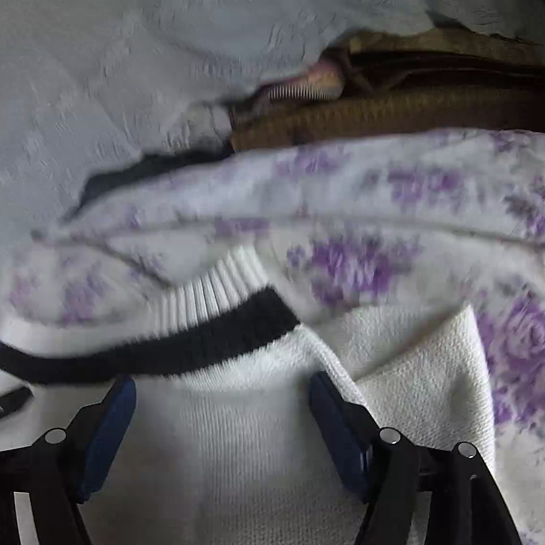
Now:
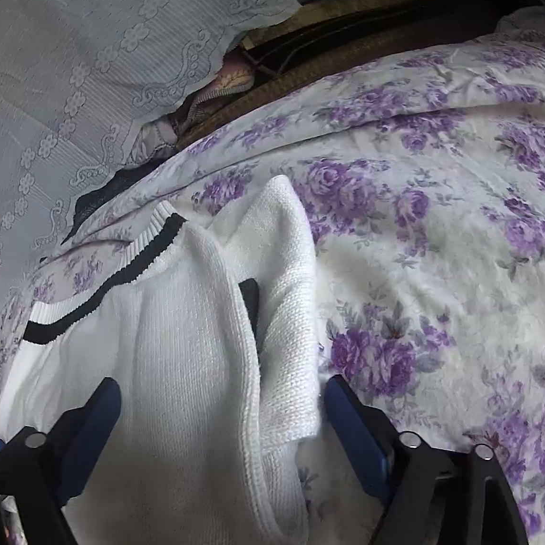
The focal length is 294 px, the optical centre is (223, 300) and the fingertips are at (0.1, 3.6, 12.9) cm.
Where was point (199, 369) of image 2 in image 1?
out of view
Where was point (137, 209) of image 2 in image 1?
[174, 226]
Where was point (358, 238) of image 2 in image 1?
[538, 444]
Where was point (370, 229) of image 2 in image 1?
out of view
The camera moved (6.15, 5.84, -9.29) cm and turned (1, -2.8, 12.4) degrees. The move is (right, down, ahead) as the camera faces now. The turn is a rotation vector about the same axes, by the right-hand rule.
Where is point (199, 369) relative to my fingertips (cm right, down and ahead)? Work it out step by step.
Same point in image 1: out of view, so can't triangulate
Depth ~ 13.5 cm
Right of the camera ~ -1.2 cm
Down from the camera ~ 3.3 cm
Offset = (right, down, depth) - fingertips = (-1.2, 3.3, 13.5) - (0.1, 3.6, 12.9) = (-1.3, -0.3, 0.6) cm
Between the fingers? maybe
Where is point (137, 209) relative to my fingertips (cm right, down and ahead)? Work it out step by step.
Same point in image 1: (174, 226)
Lens distortion: too large to triangulate
Depth ~ 30.4 cm
Right of the camera ~ -9.5 cm
Down from the camera ~ -10.0 cm
Offset = (right, down, depth) - fingertips = (-9.5, -10.0, 30.4) - (0.1, 3.6, 12.9) = (-9.6, -13.6, 17.5) cm
Between the fingers? no
